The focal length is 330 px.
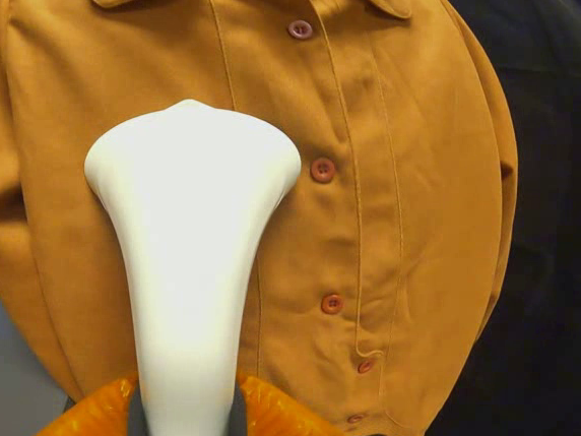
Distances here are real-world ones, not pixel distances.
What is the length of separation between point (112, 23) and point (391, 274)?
10.65 inches

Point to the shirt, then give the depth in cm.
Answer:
(275, 245), 20.9 cm

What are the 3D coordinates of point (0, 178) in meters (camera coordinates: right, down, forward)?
(-0.170, -0.031, 0.143)

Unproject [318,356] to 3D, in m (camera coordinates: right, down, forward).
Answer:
(0.027, 0.115, 0.229)

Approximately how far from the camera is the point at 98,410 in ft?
0.266

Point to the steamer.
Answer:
[191, 257]

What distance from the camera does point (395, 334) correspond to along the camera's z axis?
255 millimetres

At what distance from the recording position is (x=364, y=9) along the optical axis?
19.8 centimetres

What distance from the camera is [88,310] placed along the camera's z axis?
169 millimetres

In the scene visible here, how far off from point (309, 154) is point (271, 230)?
0.193 ft

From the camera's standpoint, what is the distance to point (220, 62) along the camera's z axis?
18.0cm

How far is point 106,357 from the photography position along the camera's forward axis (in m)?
0.176

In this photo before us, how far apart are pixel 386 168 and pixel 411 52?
0.358 ft

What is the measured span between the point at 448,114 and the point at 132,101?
229mm

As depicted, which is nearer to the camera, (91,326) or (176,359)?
(176,359)

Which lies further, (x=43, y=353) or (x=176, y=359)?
(x=43, y=353)

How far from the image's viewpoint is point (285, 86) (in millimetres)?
194

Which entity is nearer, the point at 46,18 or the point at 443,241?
the point at 46,18

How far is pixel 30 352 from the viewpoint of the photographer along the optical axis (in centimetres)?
20.8
